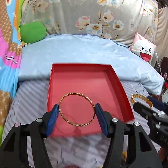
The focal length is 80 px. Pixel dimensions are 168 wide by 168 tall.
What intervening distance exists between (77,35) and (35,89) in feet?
2.742

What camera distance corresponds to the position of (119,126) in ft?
0.216

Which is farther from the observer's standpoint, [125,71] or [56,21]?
[56,21]

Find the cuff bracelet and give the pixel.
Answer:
(141, 97)

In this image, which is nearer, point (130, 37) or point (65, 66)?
point (65, 66)

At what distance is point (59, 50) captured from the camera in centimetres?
47.8

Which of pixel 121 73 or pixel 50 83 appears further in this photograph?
pixel 121 73

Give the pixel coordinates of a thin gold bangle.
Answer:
[63, 116]

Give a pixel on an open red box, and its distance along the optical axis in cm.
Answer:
(115, 82), 29.5 cm

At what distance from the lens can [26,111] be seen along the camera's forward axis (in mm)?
198

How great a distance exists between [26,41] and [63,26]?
47.8cm

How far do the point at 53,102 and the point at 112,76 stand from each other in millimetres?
245

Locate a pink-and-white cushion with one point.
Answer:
[143, 47]

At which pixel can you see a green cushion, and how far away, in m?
(32, 31), 0.563 m

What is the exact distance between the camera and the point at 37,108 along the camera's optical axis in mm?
219

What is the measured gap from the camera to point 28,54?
1.337 feet

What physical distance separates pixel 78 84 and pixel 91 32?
0.911 meters

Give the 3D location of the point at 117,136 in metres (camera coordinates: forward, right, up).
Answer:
(0.054, 0.031, -0.046)

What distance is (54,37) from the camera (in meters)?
0.746

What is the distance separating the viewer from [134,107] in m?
0.119

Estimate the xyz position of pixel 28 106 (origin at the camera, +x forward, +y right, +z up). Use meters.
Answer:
(0.212, -0.184, -0.079)

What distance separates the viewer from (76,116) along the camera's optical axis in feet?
0.729

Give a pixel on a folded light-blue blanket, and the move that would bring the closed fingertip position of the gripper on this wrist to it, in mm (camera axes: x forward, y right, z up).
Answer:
(83,51), offset (380, 9, 255)
